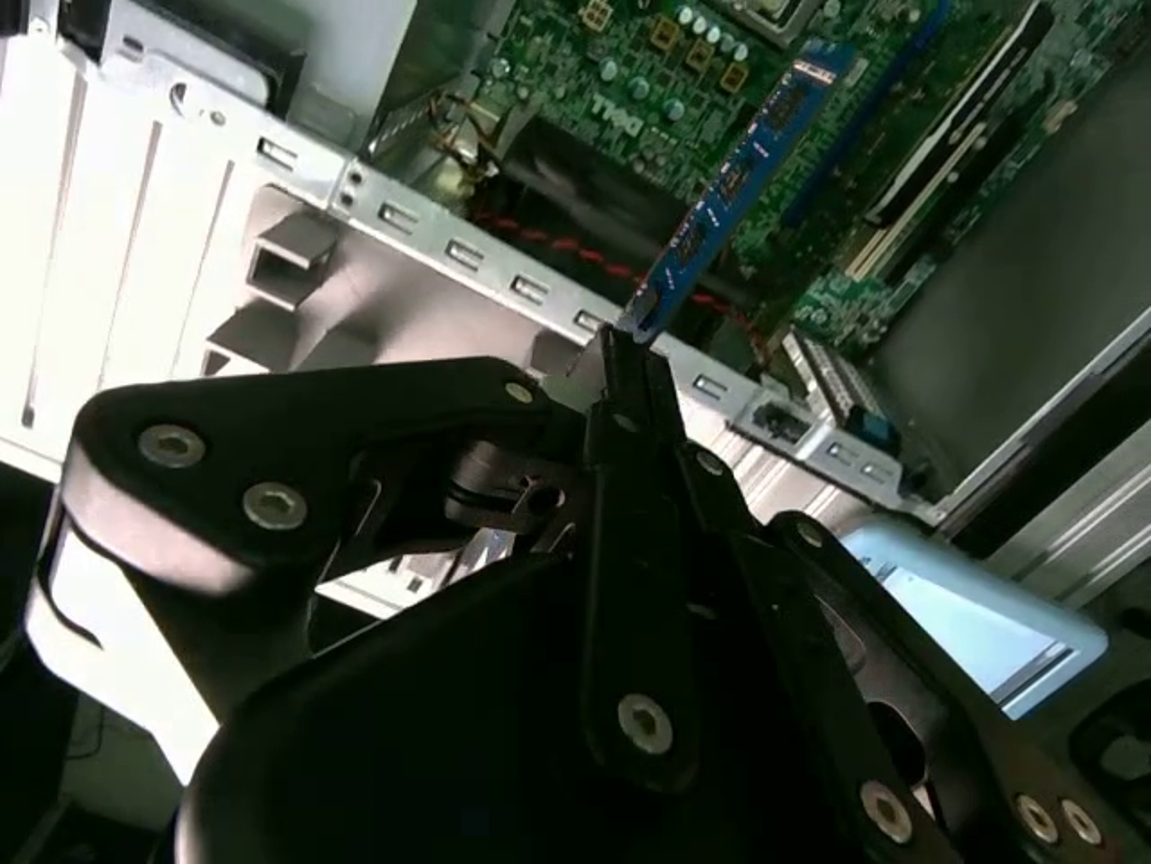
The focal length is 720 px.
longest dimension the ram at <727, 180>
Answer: My estimate is 7.8 centimetres.
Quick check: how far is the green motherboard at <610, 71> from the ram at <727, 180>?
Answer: They're about 18.6 centimetres apart.
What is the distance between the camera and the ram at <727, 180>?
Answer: Somewhere near 16.6 centimetres.
